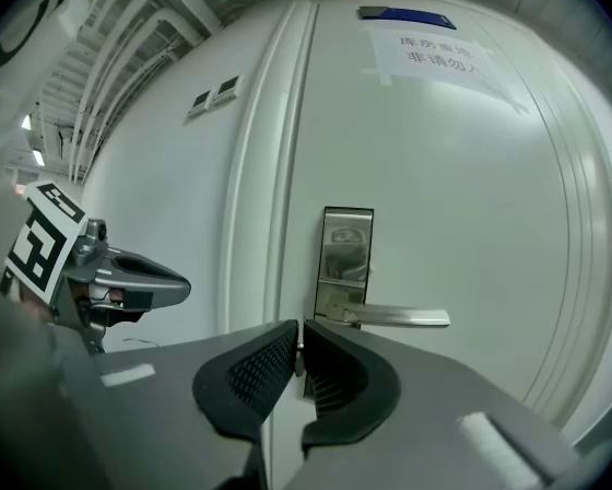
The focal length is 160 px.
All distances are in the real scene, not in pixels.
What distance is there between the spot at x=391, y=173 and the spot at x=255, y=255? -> around 24.1 centimeters
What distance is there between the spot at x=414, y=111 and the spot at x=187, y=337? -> around 66.3 centimeters
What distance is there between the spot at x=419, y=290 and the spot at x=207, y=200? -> around 40.7 centimeters
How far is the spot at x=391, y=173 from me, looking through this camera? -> around 20.7 centimeters
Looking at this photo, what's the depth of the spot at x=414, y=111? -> around 19.3 centimeters
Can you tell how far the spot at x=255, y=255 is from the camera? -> around 26.3 centimeters
